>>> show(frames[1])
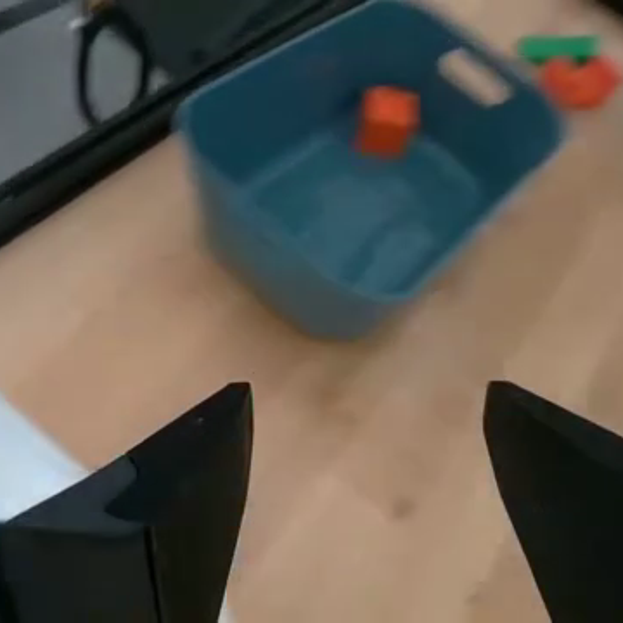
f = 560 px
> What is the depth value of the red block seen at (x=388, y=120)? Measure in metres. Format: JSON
{"value_m": 0.359}
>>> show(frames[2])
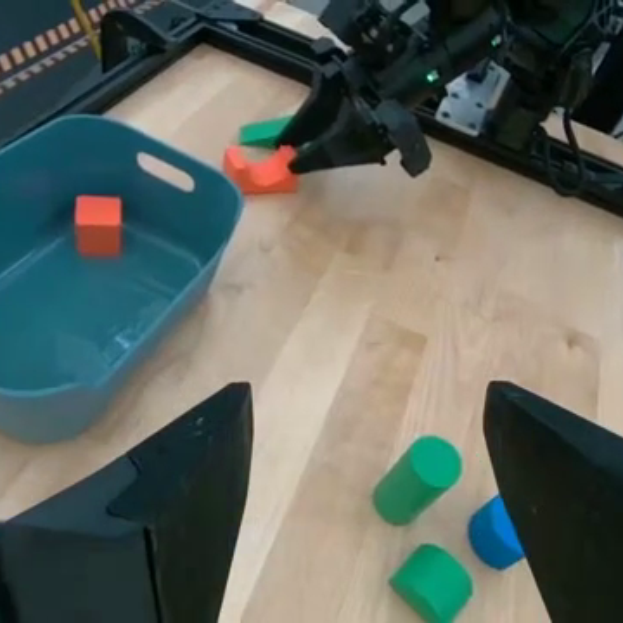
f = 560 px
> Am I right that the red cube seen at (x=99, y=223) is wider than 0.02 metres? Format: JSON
{"value": true}
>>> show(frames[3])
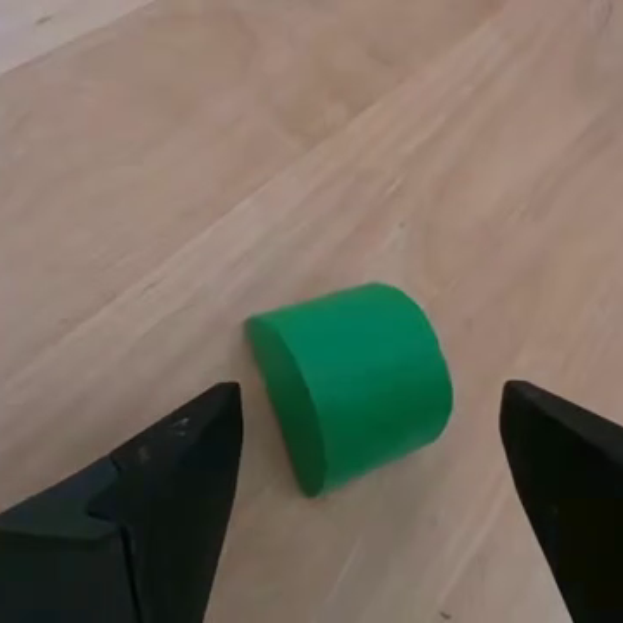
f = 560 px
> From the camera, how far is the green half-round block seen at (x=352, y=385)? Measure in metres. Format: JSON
{"value_m": 0.100}
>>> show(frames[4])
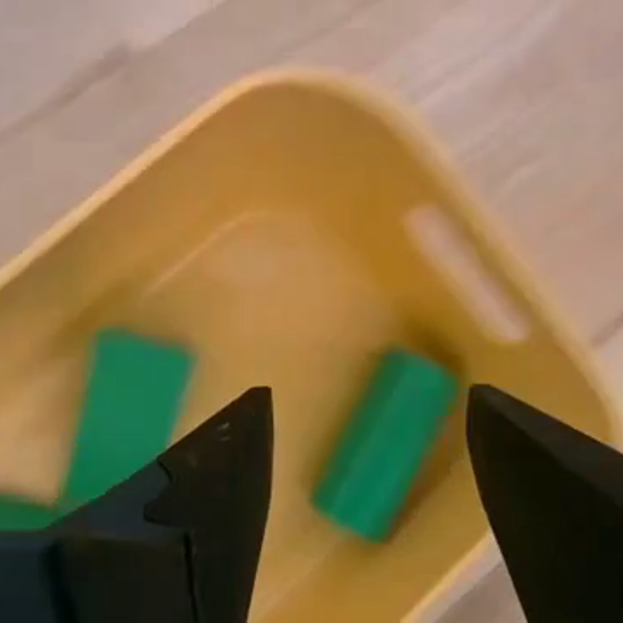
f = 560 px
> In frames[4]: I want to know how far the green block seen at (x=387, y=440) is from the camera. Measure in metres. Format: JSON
{"value_m": 0.185}
